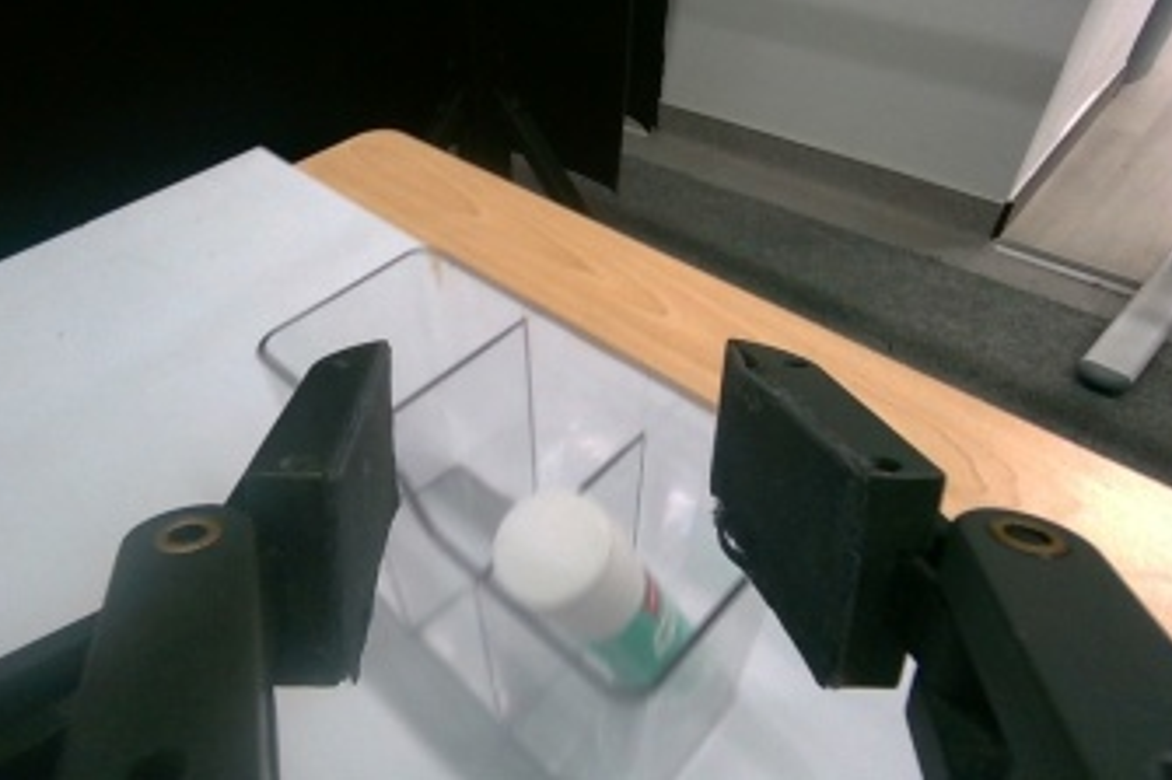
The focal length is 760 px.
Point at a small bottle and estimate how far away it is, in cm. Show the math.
Position in the image: (568, 571)
Edges: (551, 625), (633, 543)
Size in pixels = √((633 − 551)² + (625 − 543)²) = 116 px
Real size ≈ 2.3 cm
Distance from the camera = focal length × real size ÷ size in pixels = 760 × 2.3 ÷ 116 = 15.1 cm
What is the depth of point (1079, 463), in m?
0.294
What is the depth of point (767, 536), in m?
0.089
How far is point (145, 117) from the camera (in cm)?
95.3
